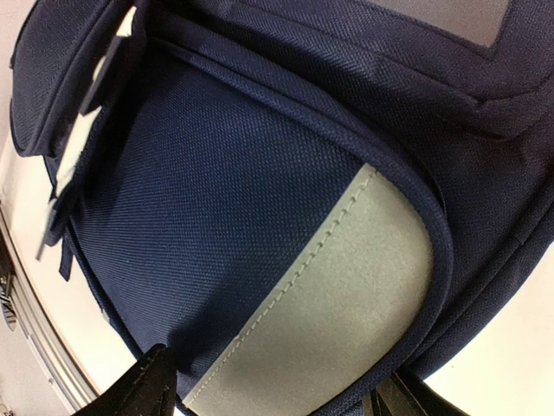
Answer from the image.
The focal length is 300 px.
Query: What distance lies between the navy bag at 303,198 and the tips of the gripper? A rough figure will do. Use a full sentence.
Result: The distance from the fingertips to the navy bag at 303,198 is 6 cm.
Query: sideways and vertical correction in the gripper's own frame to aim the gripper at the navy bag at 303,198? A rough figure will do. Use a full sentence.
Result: The alignment correction needed for the navy bag at 303,198 in the end effector's frame is 1 cm to the right and 5 cm up.
